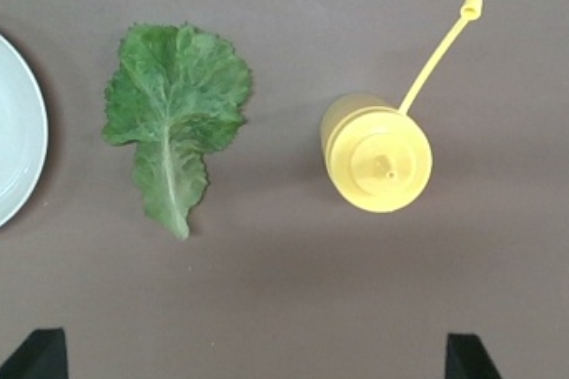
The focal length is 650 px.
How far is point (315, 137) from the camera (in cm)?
54.9
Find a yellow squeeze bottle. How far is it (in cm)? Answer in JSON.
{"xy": [376, 150], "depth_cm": 37.7}
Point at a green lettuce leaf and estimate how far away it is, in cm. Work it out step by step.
Pixel: (177, 92)
Edges: (134, 180), (206, 34)
Size in pixels = sqrt((206 - 134)**2 + (180 - 34)**2) = 163 px
True size ~ 13.8 cm
Depth = focal length * true size / size in pixels = 650 * 13.8 / 163 = 55.0 cm
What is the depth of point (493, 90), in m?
0.545
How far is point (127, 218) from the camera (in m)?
0.554
